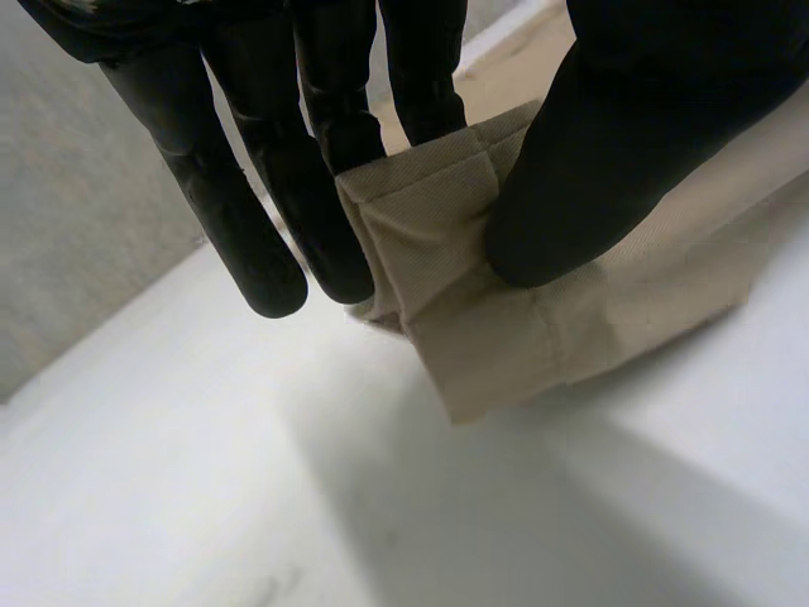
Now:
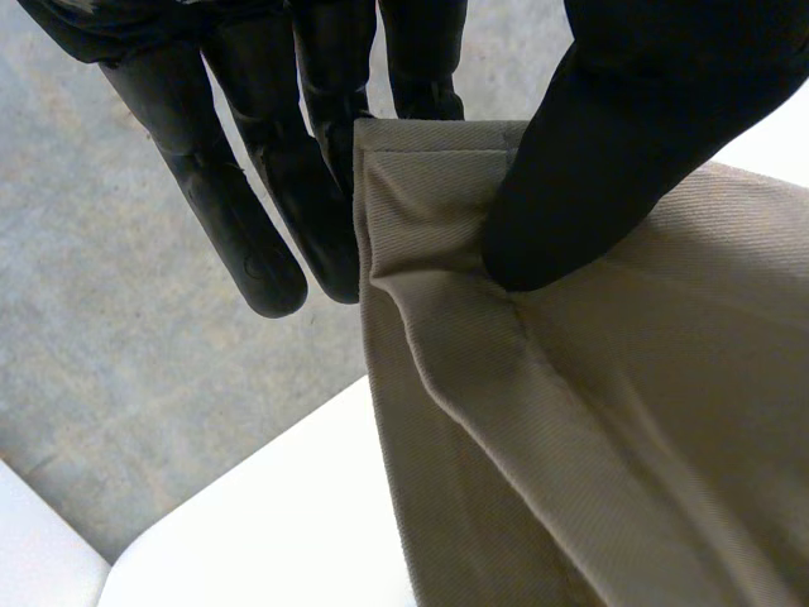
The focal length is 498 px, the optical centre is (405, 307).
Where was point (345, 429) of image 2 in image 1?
[207, 265]
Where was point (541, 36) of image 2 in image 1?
out of view
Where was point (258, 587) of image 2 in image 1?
[116, 385]
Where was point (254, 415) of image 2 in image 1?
[120, 268]
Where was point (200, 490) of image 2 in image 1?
[75, 344]
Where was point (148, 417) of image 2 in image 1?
[2, 275]
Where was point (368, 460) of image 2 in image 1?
[221, 279]
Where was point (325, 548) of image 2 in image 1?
[175, 343]
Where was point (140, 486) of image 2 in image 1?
[9, 344]
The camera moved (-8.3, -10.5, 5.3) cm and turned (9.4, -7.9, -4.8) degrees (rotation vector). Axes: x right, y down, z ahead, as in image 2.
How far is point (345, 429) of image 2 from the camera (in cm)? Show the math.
Same point in image 1: (207, 265)
Lens distortion: small
Without the rotation = (207, 265) rotated by (-9.4, 7.9, 4.8) degrees = (284, 334)
Shift in y = 334 - 429 = -95 px
Pixels from centre = 334 - 307 = 27 px
Depth = (focal length * move down - pixels from centre * move ahead) / shift = (498 * (-10.5) - 27 * 5.3) / (-95) = (-5229 - 143.1) / (-95) = -5372.1 / (-95) = 56.5 cm
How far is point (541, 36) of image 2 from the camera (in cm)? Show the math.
Same point in image 1: out of view, so can't triangulate
Estimated depth ≈ 67.0 cm
